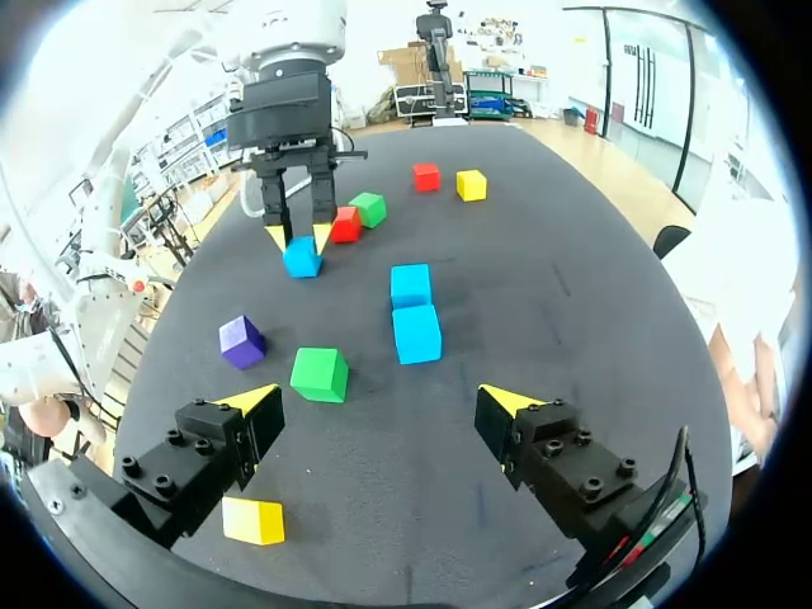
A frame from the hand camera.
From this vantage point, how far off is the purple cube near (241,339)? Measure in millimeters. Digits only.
191

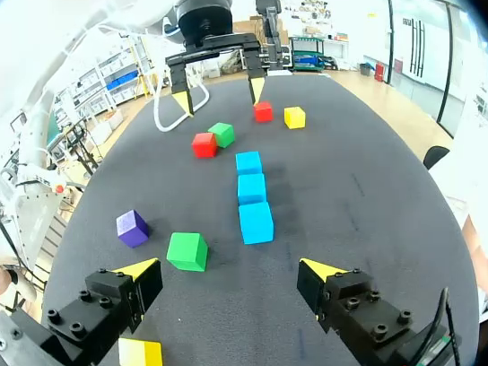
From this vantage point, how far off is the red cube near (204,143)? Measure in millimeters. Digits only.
280

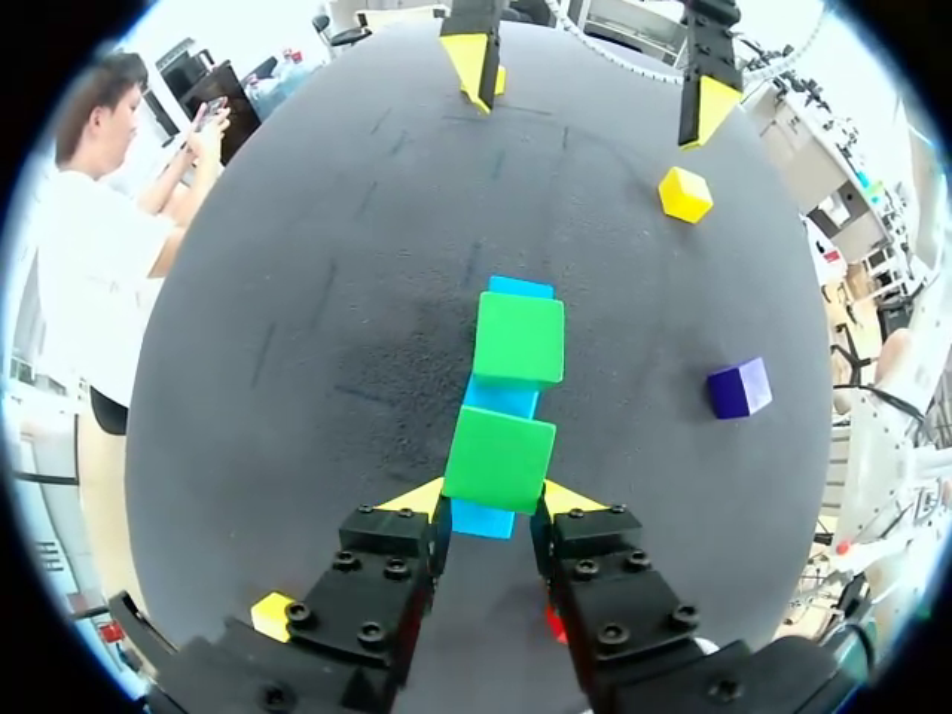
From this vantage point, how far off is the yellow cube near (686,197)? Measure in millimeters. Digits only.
170

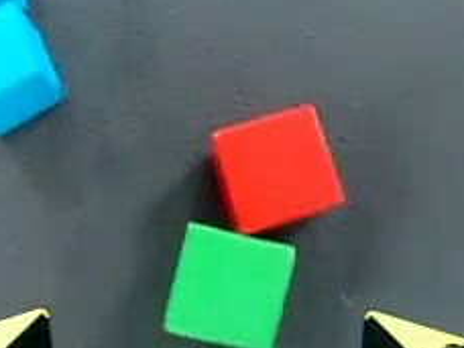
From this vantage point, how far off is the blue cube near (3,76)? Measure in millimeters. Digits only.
119

